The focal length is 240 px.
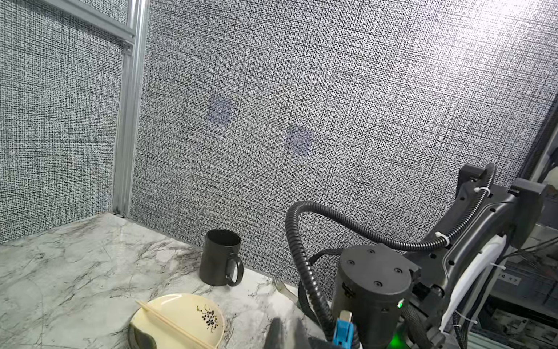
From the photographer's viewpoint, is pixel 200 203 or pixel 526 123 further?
pixel 200 203

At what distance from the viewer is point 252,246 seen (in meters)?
0.70

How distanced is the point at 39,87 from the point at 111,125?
183mm

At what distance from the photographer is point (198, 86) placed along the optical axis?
0.68 meters

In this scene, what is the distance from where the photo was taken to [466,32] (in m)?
0.53

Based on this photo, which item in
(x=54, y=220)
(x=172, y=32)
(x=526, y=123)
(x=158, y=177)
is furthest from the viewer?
(x=158, y=177)

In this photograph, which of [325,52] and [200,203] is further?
[200,203]

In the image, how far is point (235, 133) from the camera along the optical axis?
2.211 feet

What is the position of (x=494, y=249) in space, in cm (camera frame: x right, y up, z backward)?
(30.4, -10.0, -33.5)

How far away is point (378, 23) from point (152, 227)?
802 millimetres

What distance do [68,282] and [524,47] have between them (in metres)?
0.98

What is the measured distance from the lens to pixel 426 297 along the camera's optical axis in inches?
9.84

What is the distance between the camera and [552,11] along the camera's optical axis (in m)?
0.49

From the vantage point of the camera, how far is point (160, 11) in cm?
68.1

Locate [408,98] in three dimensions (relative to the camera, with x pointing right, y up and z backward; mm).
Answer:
(299, 161, -571)

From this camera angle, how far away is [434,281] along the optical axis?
25.8 cm

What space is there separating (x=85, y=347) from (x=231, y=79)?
0.58m

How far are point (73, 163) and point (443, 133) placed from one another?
899 mm

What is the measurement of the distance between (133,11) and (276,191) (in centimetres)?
58.1

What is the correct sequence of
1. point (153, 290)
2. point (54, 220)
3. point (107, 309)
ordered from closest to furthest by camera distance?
point (107, 309)
point (153, 290)
point (54, 220)

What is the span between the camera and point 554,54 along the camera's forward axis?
1.644 ft

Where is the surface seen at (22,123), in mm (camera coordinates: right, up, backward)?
(-524, 96, -511)
